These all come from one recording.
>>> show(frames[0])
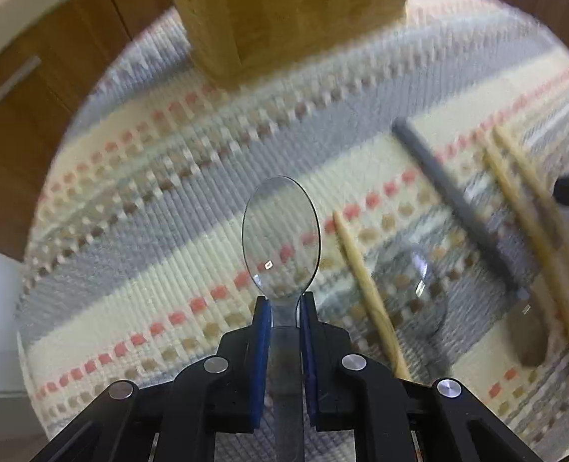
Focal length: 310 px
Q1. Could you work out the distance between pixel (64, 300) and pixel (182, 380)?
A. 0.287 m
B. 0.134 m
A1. B

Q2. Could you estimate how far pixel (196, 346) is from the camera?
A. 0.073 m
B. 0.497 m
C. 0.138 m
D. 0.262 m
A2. C

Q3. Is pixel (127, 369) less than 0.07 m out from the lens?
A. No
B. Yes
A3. A

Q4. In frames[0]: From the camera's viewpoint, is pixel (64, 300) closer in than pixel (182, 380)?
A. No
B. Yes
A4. A

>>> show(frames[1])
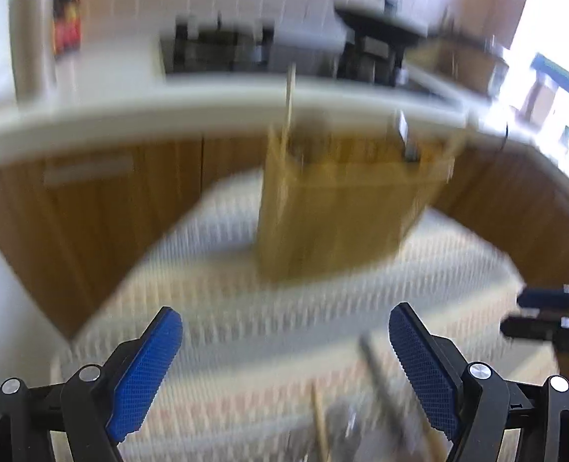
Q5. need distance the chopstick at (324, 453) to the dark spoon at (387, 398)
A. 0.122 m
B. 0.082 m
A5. B

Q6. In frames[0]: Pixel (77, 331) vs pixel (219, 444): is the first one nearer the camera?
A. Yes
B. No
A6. B

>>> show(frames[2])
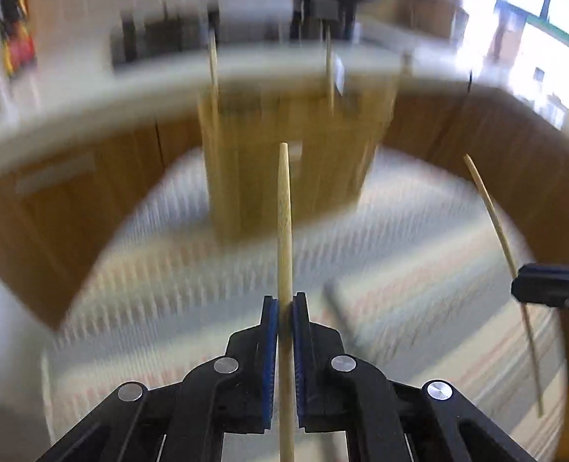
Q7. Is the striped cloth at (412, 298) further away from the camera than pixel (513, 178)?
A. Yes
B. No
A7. B

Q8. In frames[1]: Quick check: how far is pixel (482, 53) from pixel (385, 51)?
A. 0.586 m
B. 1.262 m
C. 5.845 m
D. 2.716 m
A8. A

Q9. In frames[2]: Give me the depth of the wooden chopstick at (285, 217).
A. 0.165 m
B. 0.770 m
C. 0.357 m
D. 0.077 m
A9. A

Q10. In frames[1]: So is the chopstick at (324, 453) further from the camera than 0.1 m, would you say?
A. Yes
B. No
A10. A

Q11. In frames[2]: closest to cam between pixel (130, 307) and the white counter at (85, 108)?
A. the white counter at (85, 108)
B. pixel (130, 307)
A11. B

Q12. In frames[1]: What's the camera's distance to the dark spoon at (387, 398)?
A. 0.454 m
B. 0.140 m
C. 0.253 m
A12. C

